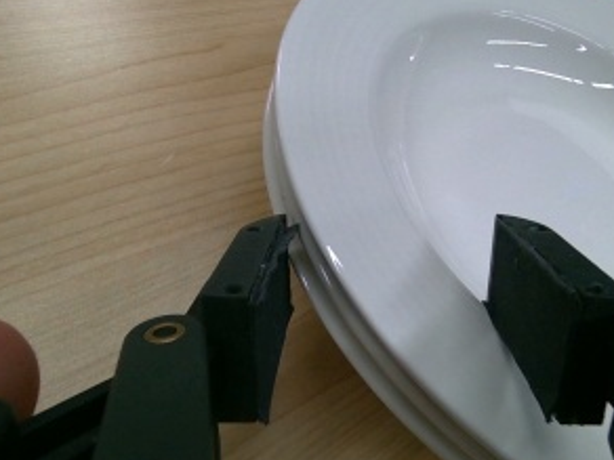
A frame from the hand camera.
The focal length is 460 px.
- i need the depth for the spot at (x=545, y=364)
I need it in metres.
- The range from the camera to the spot at (x=545, y=364) is 0.071 m.
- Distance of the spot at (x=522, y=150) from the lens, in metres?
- The distance from the camera to the spot at (x=522, y=150) is 0.169 m.
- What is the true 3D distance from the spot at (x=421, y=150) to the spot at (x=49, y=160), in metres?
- The real-world distance between the spot at (x=421, y=150) and the spot at (x=49, y=160) is approximately 0.120 m.
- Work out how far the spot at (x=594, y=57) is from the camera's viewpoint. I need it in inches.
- The estimated depth of the spot at (x=594, y=57) from the camera is 7.0 in.
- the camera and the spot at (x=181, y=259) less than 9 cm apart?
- Nope
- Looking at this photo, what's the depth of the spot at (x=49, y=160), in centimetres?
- Measured from the camera, the spot at (x=49, y=160) is 14.9 cm away.
